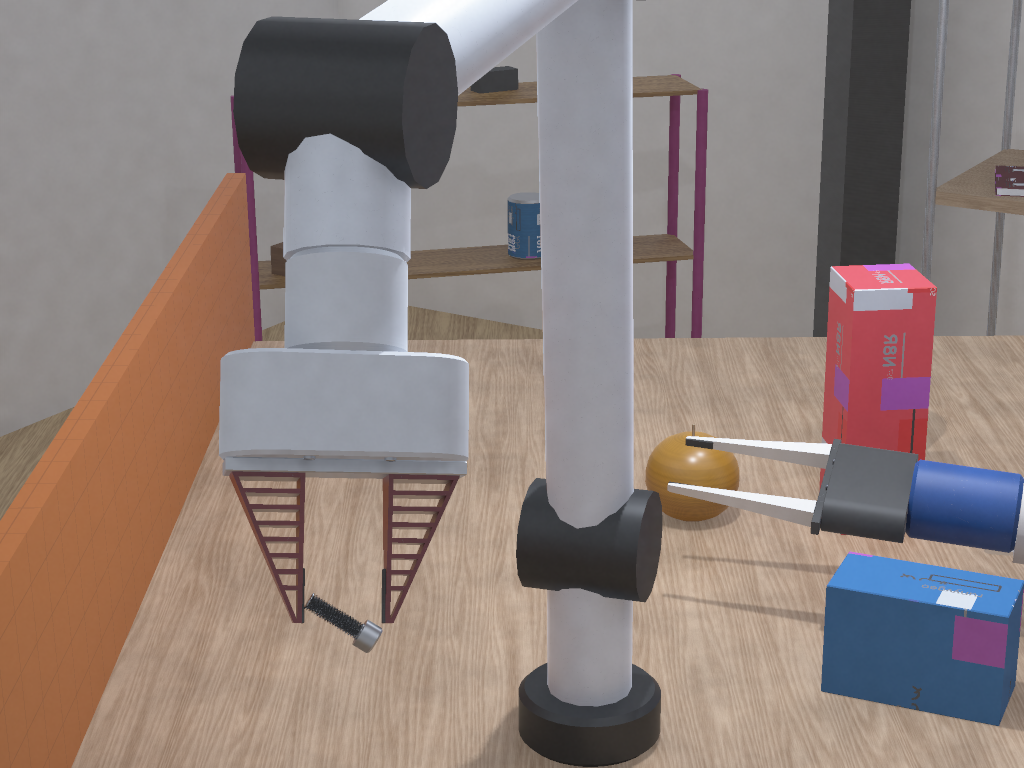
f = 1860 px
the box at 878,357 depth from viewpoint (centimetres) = 148.2
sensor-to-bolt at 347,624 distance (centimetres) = 78.1
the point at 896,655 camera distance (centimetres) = 124.9
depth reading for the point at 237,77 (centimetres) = 79.5
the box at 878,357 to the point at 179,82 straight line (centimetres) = 336.8
